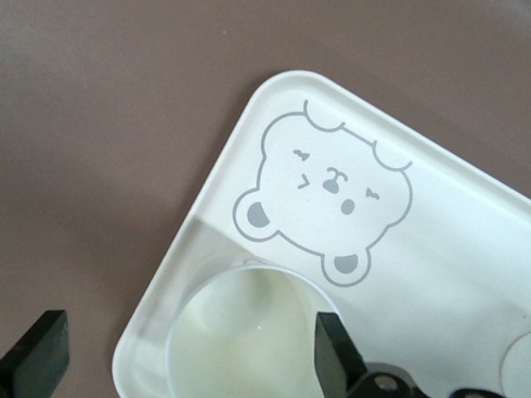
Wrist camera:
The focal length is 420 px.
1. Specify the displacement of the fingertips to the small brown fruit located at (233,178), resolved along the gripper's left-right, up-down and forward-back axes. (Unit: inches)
This photo doesn't show any small brown fruit.
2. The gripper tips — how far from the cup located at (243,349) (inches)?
~3.4 inches
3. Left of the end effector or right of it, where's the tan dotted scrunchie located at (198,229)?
The camera can't see the tan dotted scrunchie from here.
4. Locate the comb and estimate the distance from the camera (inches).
I don't see the comb anywhere in the frame.
